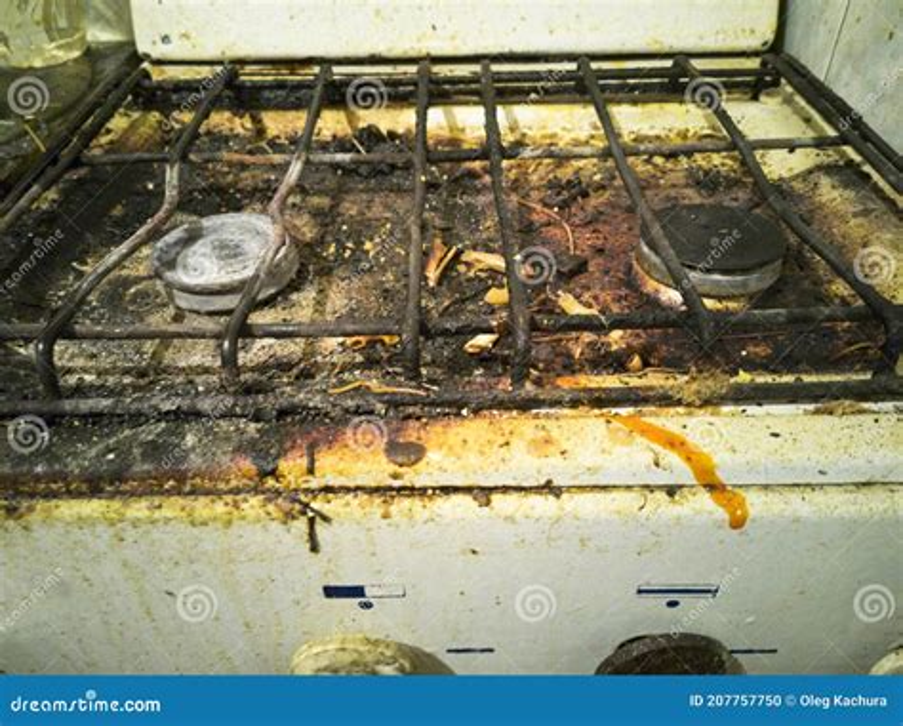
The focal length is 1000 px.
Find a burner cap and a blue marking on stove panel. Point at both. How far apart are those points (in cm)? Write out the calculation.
Burner cap: at (719, 248), depth ≈ 51.2 cm
Blue marking on stove panel: at (362, 591), depth ≈ 45.0 cm
Offset across the image ≈ 23.8 cm
Depth offset = 51.2 - 45.0 = 6.2 cm
Total distance = √(offset across the image² + depth offset²) = √(23.8² + 6.2²) = 24.6 cm
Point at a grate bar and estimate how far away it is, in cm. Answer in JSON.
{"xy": [479, 153], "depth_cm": 56.7}
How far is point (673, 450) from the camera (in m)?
0.428
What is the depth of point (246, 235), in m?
0.534
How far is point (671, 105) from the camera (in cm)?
67.6
